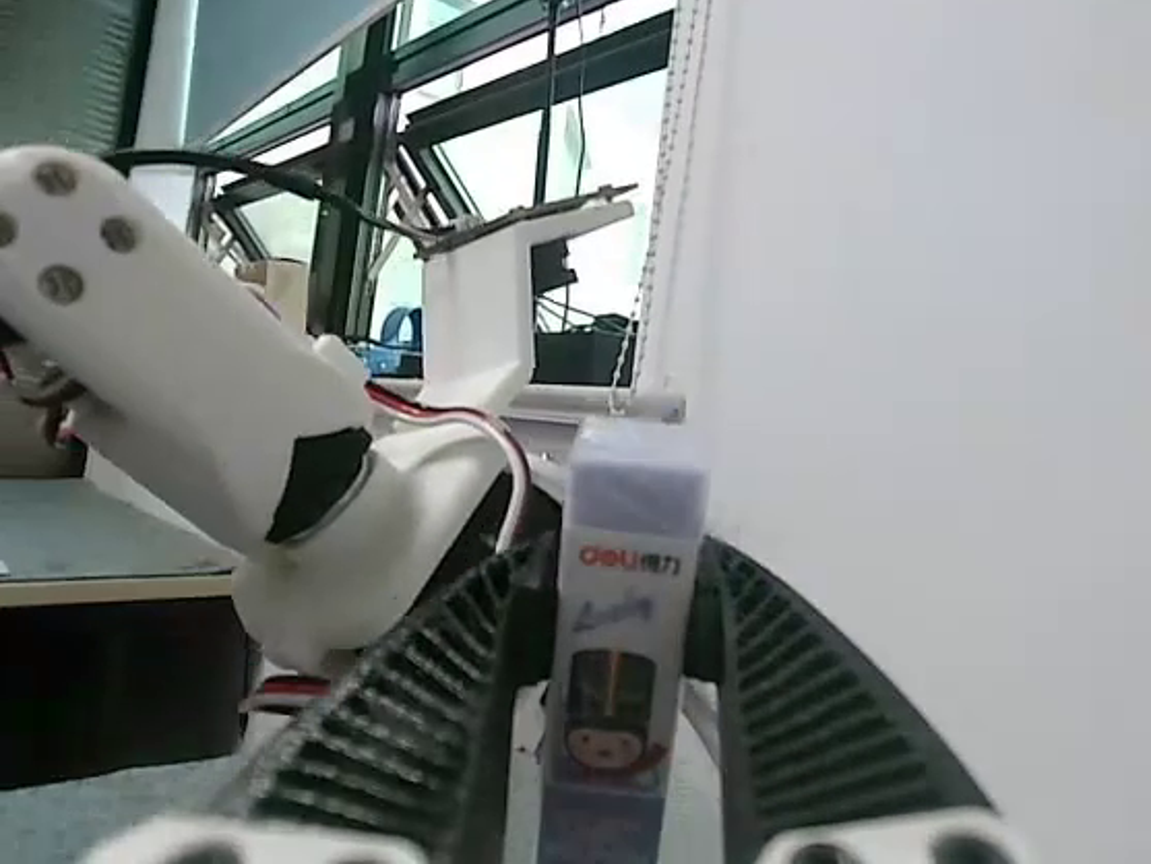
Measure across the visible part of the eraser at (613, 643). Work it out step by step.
Real size ≈ 1.6 cm
Endpoints: (556, 638), (682, 651)
Size in pixels = √((682 - 556)² + (651 - 638)²) = 127 px
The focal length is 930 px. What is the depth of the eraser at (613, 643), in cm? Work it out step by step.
Distance from the camera = focal length · real size / size in pixels = 930 · 1.6 / 127 = 11.7 cm
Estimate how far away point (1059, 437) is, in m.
0.503
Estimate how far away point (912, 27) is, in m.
0.611
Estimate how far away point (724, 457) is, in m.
0.692
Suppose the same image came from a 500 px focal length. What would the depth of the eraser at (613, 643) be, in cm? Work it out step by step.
Distance from the camera = focal length · real size / size in pixels = 500 · 1.6 / 127 = 6.3 cm
